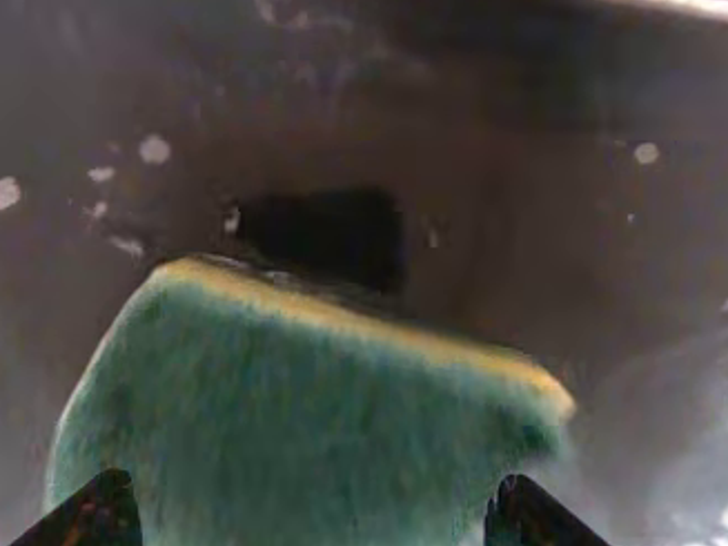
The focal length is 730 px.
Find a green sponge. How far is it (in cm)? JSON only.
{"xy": [317, 431], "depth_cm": 11.1}
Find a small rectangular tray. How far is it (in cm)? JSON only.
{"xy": [637, 141], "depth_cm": 12.7}
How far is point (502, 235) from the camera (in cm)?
12.8
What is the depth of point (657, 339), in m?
0.13
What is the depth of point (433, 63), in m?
0.13
